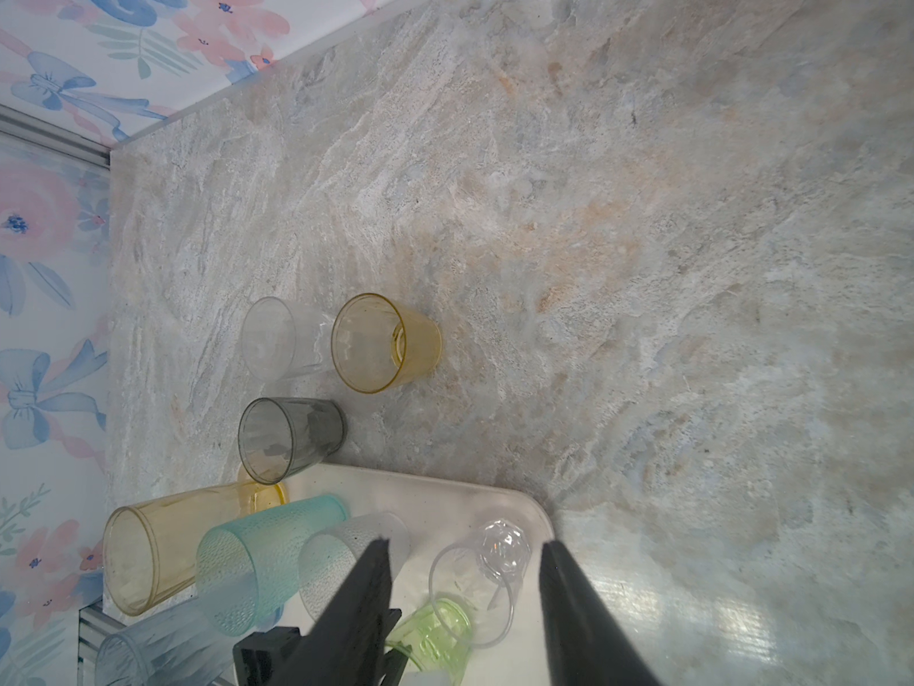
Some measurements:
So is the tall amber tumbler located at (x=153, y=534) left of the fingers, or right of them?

My answer: left.

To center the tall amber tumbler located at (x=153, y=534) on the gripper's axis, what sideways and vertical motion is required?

The alignment correction needed for the tall amber tumbler located at (x=153, y=534) in the gripper frame is 10.5in to the left and 7.4in down.

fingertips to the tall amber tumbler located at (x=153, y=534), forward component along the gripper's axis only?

The tall amber tumbler located at (x=153, y=534) is 6.1in ahead.

